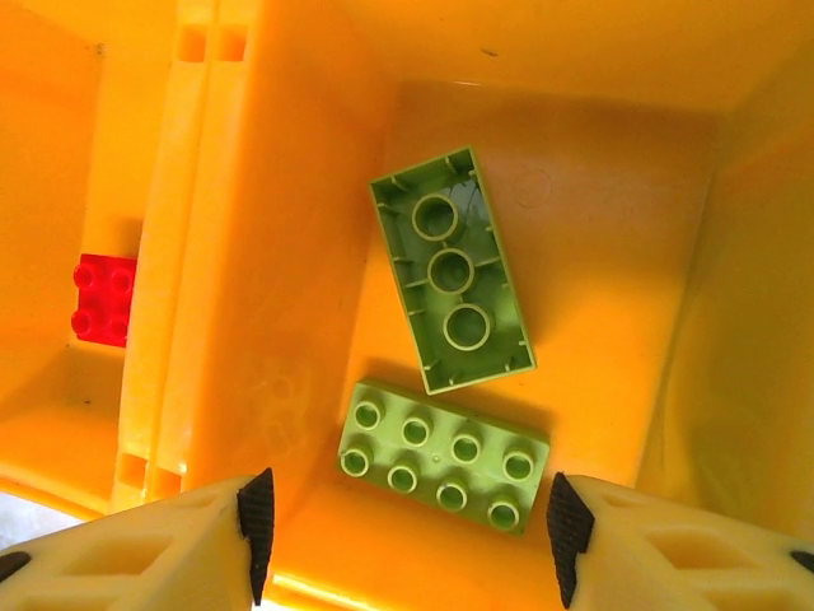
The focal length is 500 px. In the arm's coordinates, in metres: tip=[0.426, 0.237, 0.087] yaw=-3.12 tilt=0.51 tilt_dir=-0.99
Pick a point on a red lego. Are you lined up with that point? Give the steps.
Red lego: pixel (103, 279)
Going straight down, the gripper lands at: (466, 420)
Error right in the picture ~ -0.126 m
Error up in the picture ~ 0.045 m
Picture right, in the arm's axes = (cos(yaw), sin(yaw)) = (cos(-3.12), sin(-3.12)) = (-1.000, -0.022)
Picture up, in the arm's axes = (-sin(yaw), cos(yaw)) = (0.022, -1.000)
Move = error right * picture right + error up * picture up = -0.126 * (-1.000, -0.022) + 0.045 * (0.022, -1.000) = (0.127, -0.042) m
Target = tip + move = (0.426, 0.237) + (0.127, -0.042) = (0.553, 0.195) m
Distance to move = sqrt(0.127**2 + (-0.042)**2) = 0.134 m
Lined up (within 0.02 m)? 0.134 >= 0.02, so no
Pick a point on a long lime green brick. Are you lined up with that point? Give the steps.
Long lime green brick: pixel (450, 270)
Going straight down, the gripper lands at: (466, 420)
Error right in the picture ~ -0.003 m
Error up in the picture ~ 0.045 m
Picture right, in the arm's axes = (cos(yaw), sin(yaw)) = (cos(-3.12), sin(-3.12)) = (-1.000, -0.022)
Picture up, in the arm's axes = (-sin(yaw), cos(yaw)) = (0.022, -1.000)
Move = error right * picture right + error up * picture up = -0.003 * (-1.000, -0.022) + 0.045 * (0.022, -1.000) = (0.004, -0.045) m
Target = tip + move = (0.426, 0.237) + (0.004, -0.045) = (0.430, 0.192) m
Distance to move = sqrt(0.004**2 + (-0.045)**2) = 0.045 m
Lined up (within 0.02 m)? 0.045 >= 0.02, so no
